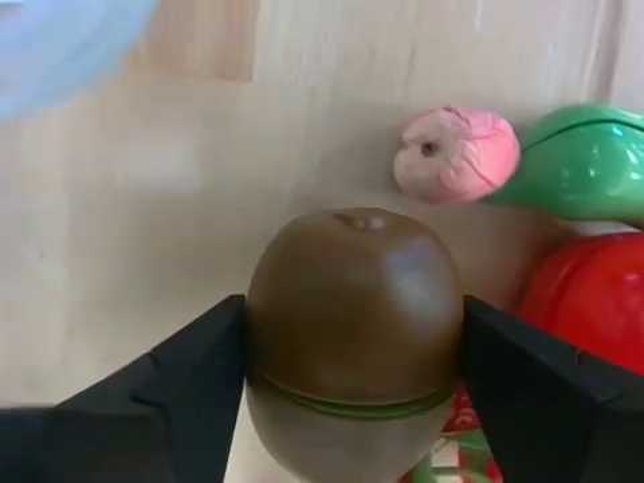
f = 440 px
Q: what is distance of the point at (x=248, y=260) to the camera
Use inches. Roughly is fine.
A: In this image, the depth of the point at (x=248, y=260) is roughly 5 in.
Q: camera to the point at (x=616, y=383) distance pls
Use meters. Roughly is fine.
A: From the viewpoint of this photo, the point at (x=616, y=383) is 0.06 m away.
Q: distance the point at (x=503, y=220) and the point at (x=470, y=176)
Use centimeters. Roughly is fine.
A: The segment joining the point at (x=503, y=220) and the point at (x=470, y=176) has a length of 5 cm.
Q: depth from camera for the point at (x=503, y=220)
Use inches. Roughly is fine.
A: The estimated depth of the point at (x=503, y=220) from the camera is 5 in.
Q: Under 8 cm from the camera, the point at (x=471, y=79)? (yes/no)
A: no
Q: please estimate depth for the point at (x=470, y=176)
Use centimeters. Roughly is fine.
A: The z-distance from the camera to the point at (x=470, y=176) is 9 cm.
